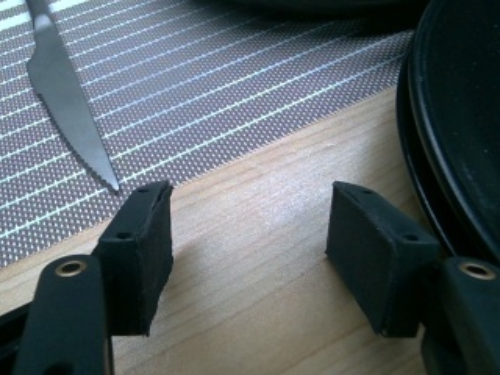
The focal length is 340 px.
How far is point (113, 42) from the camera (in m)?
0.178
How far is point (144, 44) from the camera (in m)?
0.174
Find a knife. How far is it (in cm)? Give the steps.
Pixel: (52, 75)
Edge pixels: (45, 106), (81, 92)
Span in the image = sqrt((81 - 45)^2 + (106 - 92)^2) = 39 px
Actual span: about 1.7 cm
Depth = focal length * actual span / span in the image = 340 * 1.7 / 39 = 14.8 cm
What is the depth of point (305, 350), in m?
0.093
